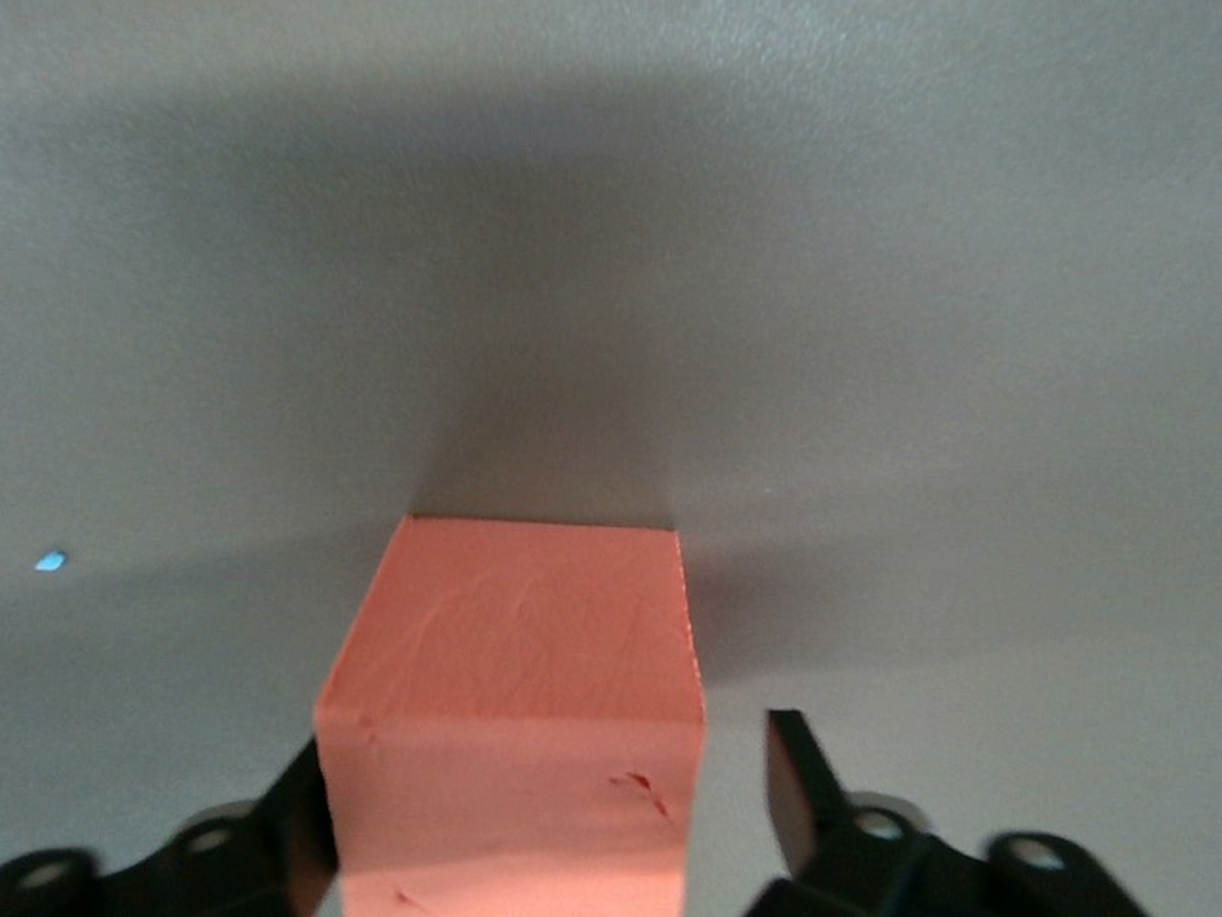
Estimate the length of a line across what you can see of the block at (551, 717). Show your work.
Physical span ≈ 6.2 cm
Opposite edges: (316, 717), (703, 717)
Span in pixels = 703 - 316 = 387 px
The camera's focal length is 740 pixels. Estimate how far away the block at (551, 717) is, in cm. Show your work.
Distance from the camera = focal length · physical span / span in pixels = 740 · 6.2 / 387 = 11.9 cm
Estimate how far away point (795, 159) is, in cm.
14.1
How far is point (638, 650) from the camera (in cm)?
13.5
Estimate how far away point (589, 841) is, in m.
0.128
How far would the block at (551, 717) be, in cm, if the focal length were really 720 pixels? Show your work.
Distance from the camera = focal length · physical span / span in pixels = 720 · 6.2 / 387 = 11.5 cm
